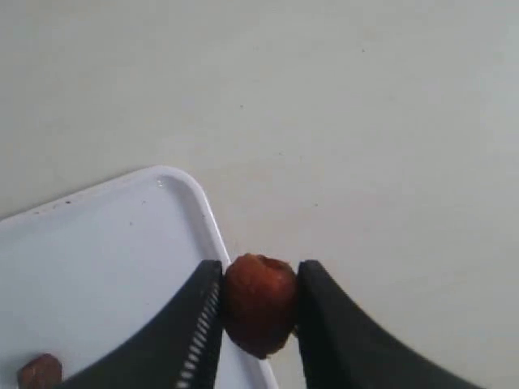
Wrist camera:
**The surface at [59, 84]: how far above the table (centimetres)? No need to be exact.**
It's 0 cm up.

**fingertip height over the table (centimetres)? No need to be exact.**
I'd estimate 15 cm.

